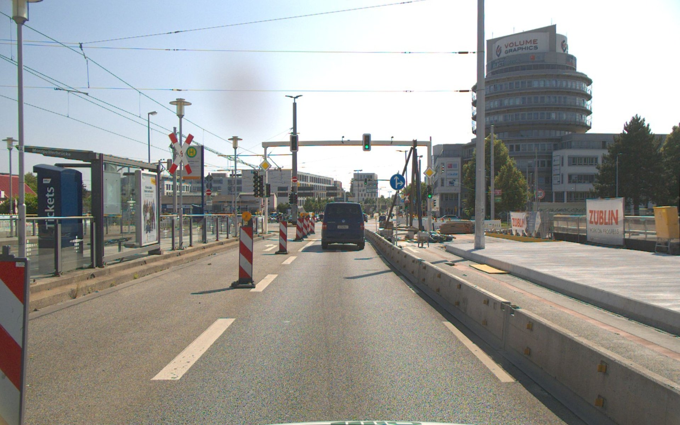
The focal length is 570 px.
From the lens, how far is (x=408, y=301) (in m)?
9.98

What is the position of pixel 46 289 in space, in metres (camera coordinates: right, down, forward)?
(-4.91, 1.26, 9.37)

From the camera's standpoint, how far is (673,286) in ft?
33.9

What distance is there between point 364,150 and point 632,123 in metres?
58.1

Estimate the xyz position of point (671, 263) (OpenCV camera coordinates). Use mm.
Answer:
(8159, 1298, 14301)

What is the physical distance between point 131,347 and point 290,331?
1.95 meters

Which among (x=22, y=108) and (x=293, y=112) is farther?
(x=293, y=112)

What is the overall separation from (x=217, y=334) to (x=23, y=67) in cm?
540

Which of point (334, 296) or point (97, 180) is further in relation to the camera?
point (97, 180)

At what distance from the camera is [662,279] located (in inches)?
444

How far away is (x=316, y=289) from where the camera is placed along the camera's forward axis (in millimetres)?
11389

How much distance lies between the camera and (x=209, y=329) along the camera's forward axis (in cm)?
736

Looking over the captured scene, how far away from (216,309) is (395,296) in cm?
325

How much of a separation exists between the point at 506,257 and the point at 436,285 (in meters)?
7.49

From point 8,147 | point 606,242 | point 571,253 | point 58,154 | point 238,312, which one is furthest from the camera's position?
point 8,147

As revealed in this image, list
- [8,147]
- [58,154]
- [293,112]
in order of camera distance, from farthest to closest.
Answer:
1. [293,112]
2. [8,147]
3. [58,154]

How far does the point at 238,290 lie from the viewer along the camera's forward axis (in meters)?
11.2

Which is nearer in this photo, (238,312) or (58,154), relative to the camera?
(238,312)

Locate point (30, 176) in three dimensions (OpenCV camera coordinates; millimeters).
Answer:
(-5774, -573, 10497)

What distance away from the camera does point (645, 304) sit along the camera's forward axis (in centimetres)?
899

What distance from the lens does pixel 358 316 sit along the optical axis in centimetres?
838

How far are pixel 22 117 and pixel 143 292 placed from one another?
3547 mm

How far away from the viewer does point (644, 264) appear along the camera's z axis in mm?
14216
